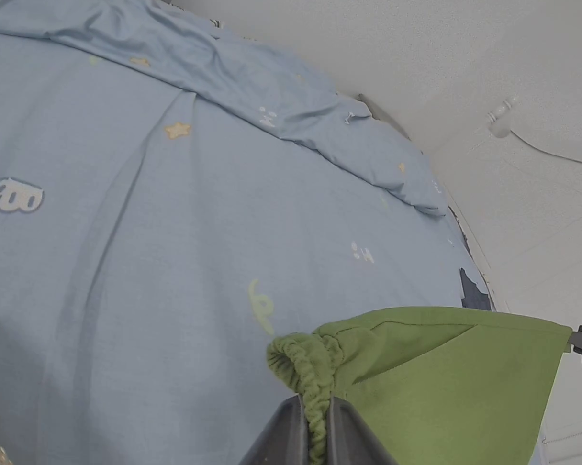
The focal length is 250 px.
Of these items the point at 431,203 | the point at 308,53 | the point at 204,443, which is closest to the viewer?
the point at 204,443

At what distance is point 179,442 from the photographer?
118mm

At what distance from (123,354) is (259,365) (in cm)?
10.2

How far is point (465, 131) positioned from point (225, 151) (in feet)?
4.27

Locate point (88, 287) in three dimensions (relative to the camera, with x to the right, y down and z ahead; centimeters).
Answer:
(-14.4, 3.4, 14.7)

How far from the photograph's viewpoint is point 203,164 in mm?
285

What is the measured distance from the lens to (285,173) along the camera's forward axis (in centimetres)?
37.2

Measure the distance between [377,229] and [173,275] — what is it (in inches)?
14.10

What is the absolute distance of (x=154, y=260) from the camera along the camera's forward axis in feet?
0.62

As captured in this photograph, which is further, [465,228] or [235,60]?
[465,228]

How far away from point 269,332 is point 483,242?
1.01 m

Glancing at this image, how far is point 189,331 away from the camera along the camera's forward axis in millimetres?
171

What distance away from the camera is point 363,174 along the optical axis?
0.54 meters

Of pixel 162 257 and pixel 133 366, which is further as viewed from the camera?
pixel 162 257

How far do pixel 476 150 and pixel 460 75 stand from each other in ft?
2.17

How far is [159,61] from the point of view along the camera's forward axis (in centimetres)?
34.2

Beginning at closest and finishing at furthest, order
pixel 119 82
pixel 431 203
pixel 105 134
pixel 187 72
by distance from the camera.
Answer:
pixel 105 134
pixel 119 82
pixel 187 72
pixel 431 203

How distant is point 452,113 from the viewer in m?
1.20

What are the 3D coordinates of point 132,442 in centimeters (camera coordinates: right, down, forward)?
(-10.2, 12.2, 10.4)

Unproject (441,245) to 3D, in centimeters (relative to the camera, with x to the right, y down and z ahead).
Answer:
(43.0, 2.6, 63.7)

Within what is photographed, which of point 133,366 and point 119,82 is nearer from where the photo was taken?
point 133,366

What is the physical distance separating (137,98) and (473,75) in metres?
1.68

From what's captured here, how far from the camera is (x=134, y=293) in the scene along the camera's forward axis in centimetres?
16.4
